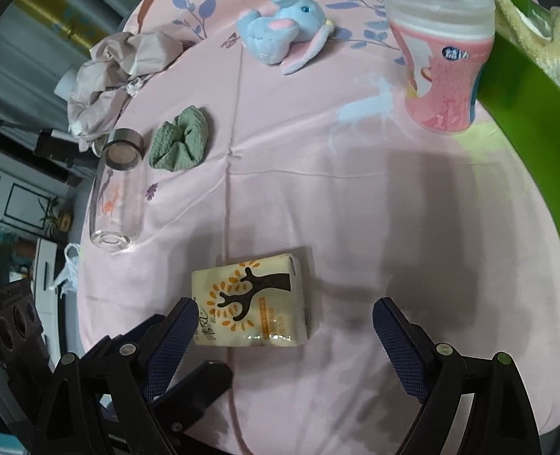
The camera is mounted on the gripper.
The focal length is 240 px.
Query: Judge whether the spot at x=325, y=84 lies more than 10 cm away from the camera. Answer in JSON.
Result: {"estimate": true}
Query: Between the spot at x=196, y=136 and the spot at x=130, y=236, how much farther out is the latter (cm)? Answer in JSON.
Result: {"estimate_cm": 3.5}
Query: Estimate the camera's range to the spot at x=412, y=353. Report lengths in cm. Answer in JSON.
Result: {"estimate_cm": 6.6}
